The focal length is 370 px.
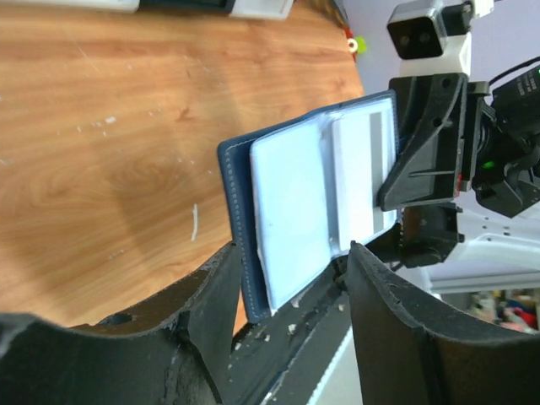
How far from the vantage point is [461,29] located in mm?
268

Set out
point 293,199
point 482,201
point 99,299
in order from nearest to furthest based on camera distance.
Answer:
point 293,199 < point 99,299 < point 482,201

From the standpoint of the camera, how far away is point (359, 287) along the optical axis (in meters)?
0.11

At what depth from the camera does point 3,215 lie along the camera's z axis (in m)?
0.22

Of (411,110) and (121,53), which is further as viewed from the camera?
(121,53)

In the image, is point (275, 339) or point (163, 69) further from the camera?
point (275, 339)

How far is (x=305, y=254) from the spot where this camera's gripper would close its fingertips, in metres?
0.07

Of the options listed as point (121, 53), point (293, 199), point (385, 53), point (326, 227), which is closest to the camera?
point (293, 199)

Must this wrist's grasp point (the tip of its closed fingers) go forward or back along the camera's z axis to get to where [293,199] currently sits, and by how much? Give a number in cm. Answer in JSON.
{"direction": "forward", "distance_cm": 5.5}

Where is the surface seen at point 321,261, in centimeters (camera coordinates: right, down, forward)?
(3.3, 3.8, 23.2)

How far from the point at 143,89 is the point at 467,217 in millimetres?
430

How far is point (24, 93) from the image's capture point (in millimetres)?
245

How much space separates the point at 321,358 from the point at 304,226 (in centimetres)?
28.5

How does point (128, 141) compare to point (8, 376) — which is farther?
point (128, 141)

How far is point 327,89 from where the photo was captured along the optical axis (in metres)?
0.61

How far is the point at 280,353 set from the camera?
0.39 metres

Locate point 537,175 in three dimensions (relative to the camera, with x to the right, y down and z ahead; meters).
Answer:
(0.289, -0.030, 0.369)

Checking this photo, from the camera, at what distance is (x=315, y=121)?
213mm

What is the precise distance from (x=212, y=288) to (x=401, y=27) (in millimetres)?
278

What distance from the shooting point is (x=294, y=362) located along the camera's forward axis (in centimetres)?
39.5

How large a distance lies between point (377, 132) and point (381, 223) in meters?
0.07

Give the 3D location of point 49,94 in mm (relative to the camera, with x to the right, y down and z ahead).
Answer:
(-148, -72, 256)

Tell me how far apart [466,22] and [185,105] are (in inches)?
9.75

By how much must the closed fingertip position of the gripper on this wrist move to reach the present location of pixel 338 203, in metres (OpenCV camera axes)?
(0.034, -0.018, 0.081)

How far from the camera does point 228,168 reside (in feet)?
0.57

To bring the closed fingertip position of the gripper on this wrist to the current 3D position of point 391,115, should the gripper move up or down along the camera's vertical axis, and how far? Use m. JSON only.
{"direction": "up", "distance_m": 0.080}

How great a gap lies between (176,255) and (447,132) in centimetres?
24.0
